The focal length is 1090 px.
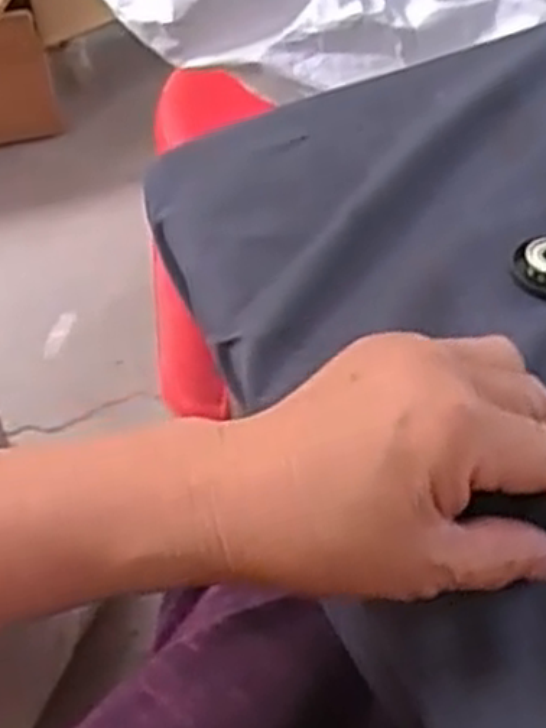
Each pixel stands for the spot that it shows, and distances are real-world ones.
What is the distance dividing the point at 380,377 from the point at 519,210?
17.4cm

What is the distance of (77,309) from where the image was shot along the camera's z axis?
3.706 ft

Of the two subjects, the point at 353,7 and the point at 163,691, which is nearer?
the point at 163,691

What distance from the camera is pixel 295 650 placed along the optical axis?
441mm

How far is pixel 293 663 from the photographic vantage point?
1.447 feet

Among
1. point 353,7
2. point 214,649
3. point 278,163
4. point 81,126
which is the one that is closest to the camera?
point 214,649

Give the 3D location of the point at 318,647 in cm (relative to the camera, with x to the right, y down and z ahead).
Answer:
(1.8, 10.8, 44.1)

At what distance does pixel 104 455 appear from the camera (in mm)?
338

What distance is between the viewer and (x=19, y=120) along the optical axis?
122.0 cm

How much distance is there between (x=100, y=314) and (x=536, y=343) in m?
0.74

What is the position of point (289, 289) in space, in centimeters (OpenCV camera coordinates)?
(0.7, -3.2, 46.0)

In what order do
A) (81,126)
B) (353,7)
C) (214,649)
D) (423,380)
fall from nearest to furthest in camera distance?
(423,380) → (214,649) → (353,7) → (81,126)

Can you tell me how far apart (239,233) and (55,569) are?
205 mm

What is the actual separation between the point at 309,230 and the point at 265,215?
22 mm

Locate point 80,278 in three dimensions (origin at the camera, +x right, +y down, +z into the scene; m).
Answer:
(-0.200, -0.090, 1.138)

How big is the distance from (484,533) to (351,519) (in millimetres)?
48

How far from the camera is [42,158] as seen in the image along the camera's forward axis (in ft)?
4.51

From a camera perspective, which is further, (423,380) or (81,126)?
(81,126)

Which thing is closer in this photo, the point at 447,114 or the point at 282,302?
the point at 282,302

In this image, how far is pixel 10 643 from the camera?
0.69 meters

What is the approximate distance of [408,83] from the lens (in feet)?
1.82

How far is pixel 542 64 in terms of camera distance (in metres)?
0.55

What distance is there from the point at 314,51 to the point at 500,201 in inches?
8.39
